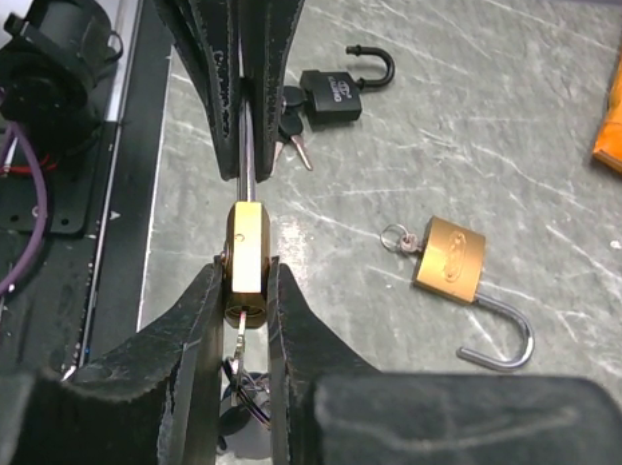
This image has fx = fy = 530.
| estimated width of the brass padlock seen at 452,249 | 0.052m |
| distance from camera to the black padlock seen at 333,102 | 0.494m |
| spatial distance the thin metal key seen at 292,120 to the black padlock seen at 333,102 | 0.042m |
